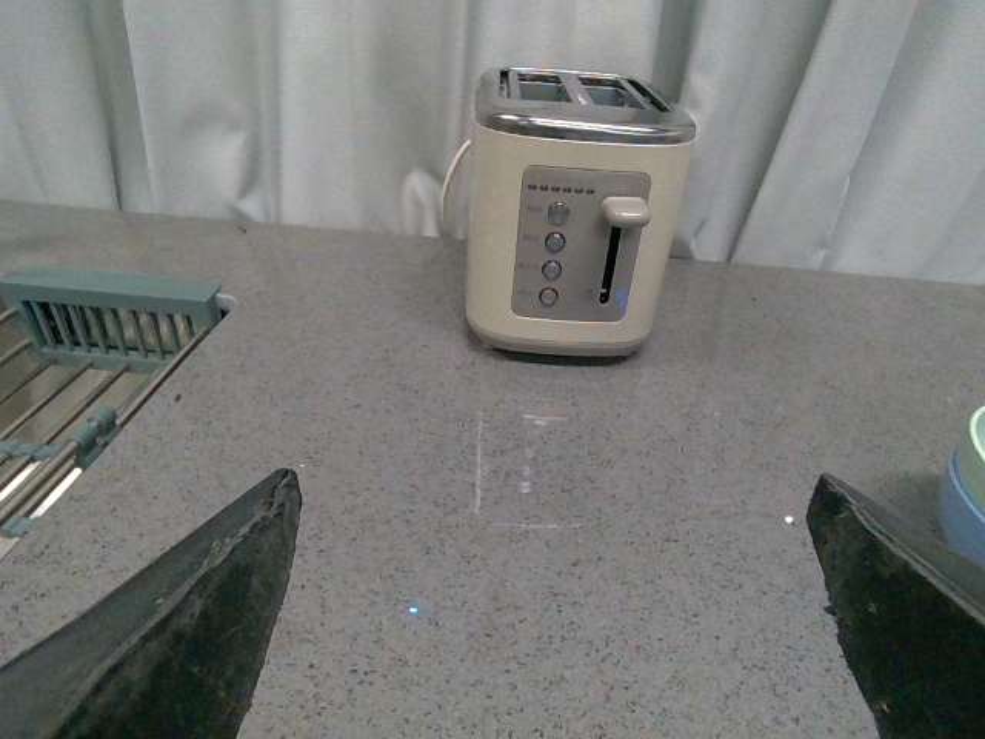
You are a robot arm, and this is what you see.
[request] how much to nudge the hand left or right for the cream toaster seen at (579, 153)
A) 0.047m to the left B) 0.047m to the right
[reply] B
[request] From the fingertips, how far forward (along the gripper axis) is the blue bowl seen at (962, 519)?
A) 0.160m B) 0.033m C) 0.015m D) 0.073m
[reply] A
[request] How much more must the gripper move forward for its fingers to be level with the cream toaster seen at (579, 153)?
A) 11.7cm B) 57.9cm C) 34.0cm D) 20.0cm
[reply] C
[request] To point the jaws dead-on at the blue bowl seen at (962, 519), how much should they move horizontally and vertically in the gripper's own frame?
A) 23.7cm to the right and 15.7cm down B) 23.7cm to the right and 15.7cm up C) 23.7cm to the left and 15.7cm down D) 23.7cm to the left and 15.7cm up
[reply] A
